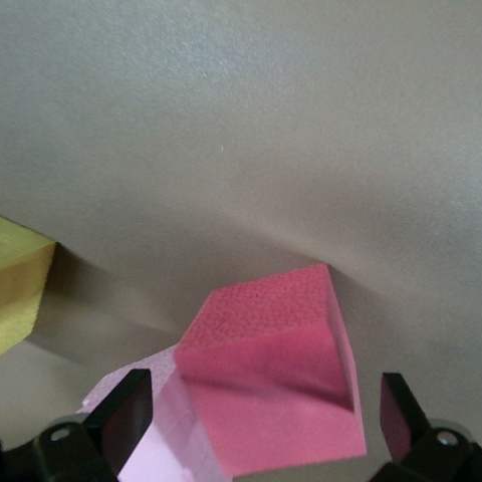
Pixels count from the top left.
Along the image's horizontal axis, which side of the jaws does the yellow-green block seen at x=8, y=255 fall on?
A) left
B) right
A) left
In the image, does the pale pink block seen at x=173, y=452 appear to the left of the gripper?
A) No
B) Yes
B) Yes
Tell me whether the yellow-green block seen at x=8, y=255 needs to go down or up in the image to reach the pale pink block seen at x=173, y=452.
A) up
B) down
B) down
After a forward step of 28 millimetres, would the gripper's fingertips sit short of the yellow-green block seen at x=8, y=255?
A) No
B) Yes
A) No
